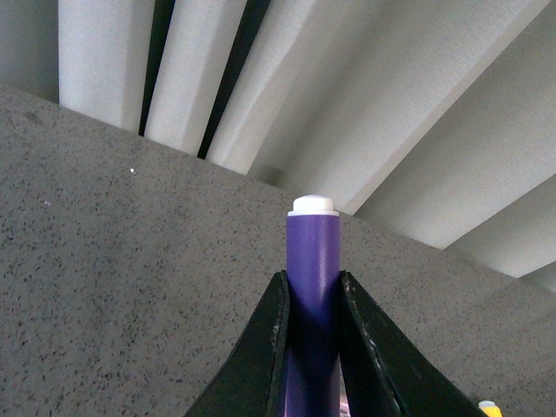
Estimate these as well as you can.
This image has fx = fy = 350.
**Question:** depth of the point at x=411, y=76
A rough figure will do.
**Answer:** Around 28 centimetres.

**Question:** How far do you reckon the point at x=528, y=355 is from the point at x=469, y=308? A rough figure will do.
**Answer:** About 8 centimetres apart.

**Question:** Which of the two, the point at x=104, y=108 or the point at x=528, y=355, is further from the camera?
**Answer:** The point at x=528, y=355.

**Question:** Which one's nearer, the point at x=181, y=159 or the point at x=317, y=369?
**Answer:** The point at x=317, y=369 sits closer.

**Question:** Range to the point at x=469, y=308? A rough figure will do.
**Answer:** The depth is 37 centimetres.

